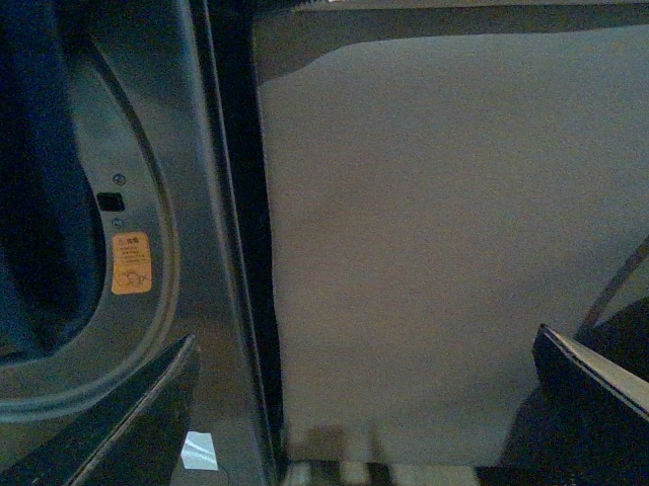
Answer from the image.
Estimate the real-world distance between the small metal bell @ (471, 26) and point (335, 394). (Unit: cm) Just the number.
no small metal bell visible

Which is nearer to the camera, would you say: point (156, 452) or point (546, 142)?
point (156, 452)

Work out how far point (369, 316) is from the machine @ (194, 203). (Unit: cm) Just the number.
16.6

